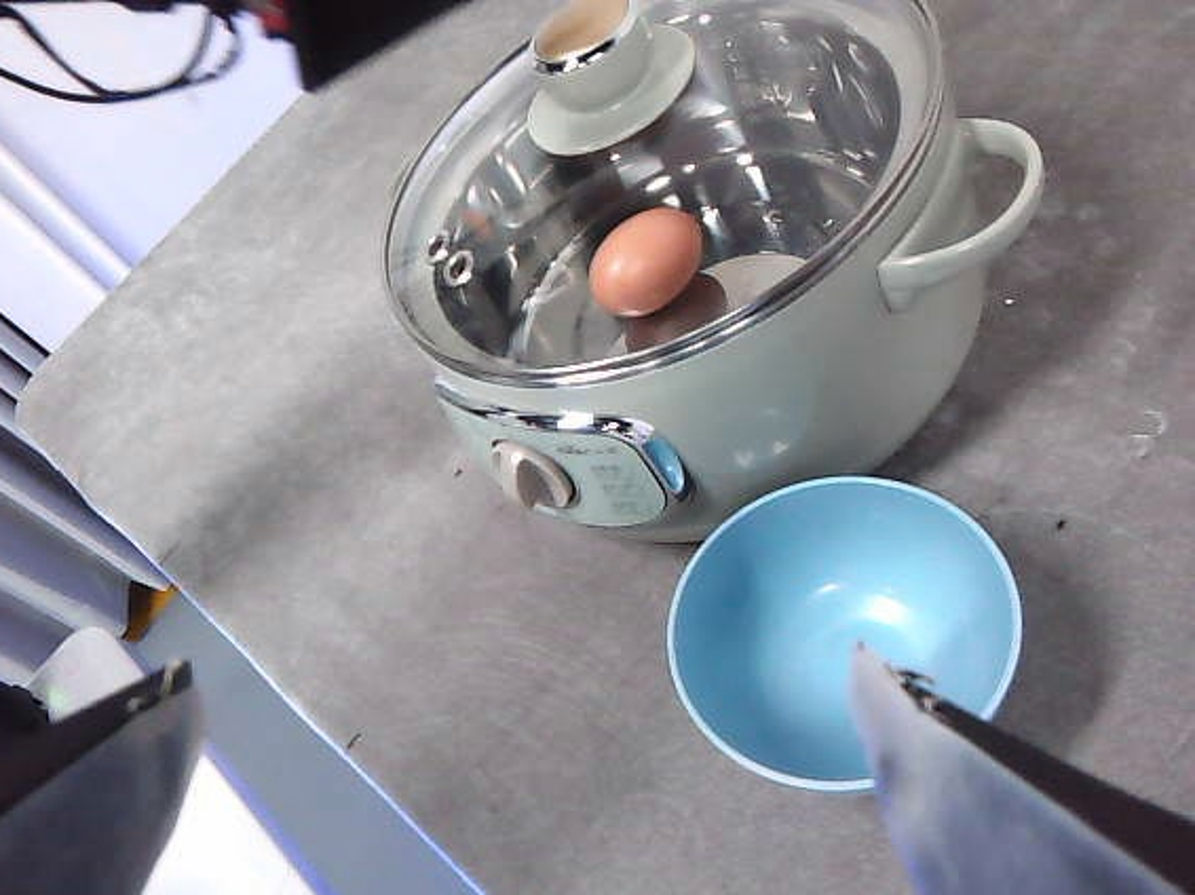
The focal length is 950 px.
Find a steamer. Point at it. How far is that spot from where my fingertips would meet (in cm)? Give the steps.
Where the fingertips would meet: pixel (535, 687), depth ≈ 13.4 cm
Steamer: pixel (731, 404), depth ≈ 34.4 cm
Forward = object depth - fingertip depth = 34.4 - 13.4 = 21.0 cm
Right of the fingertips ≈ 7.1 cm
Down from the fingertips ≈ -6.2 cm
Total distance = sqrt(forward^2 + right^2 + down^2) = sqrt(21.0^2 + 7.1^2 + (-6.2)^2) = 23.0 cm
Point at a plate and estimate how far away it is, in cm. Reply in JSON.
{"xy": [841, 625], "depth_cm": 38.1}
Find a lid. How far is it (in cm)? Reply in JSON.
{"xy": [689, 172], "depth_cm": 47.9}
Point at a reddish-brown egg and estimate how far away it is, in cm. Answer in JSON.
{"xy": [647, 258], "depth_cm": 43.7}
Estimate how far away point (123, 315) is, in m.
0.811
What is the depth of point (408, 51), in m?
0.842
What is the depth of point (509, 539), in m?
0.495
